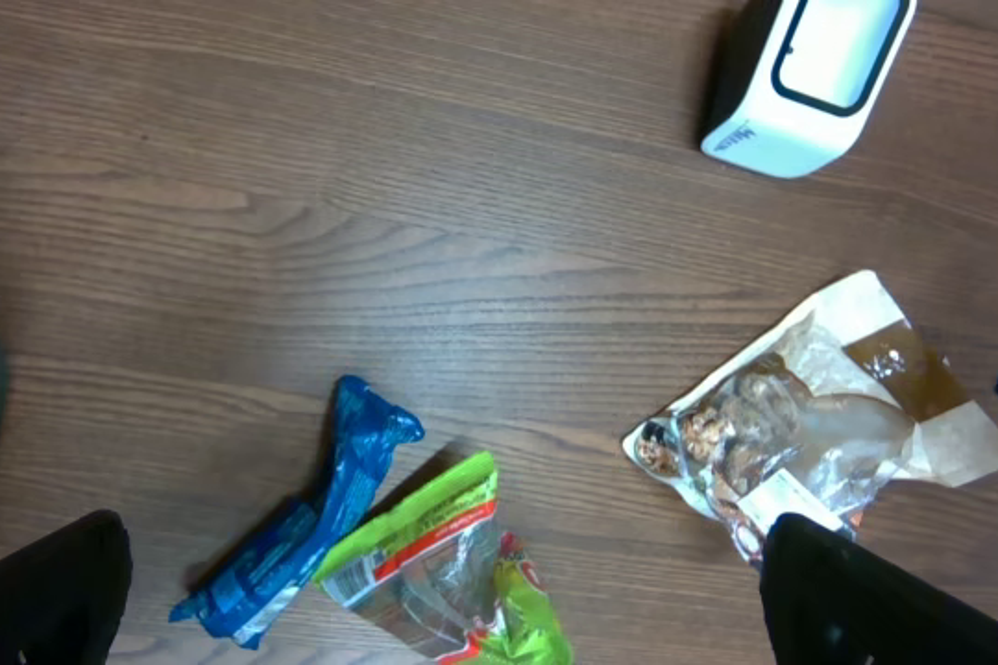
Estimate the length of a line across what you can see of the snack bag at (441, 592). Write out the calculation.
True size ≈ 10.4 cm
Opposite edges: (372, 621), (526, 558)
Size in pixels = √((526 − 372)² + (621 − 558)²) = 166 px
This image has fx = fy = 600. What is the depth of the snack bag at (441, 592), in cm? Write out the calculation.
Distance from the camera = focal length × true size ÷ size in pixels = 600 × 10.4 ÷ 166 = 37.6 cm
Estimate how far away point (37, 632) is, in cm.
7.7
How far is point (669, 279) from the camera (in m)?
0.437
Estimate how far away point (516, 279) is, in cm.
41.6
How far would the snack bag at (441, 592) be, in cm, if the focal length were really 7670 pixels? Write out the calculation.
Distance from the camera = focal length × true size ÷ size in pixels = 7670 × 10.4 ÷ 166 = 480.5 cm
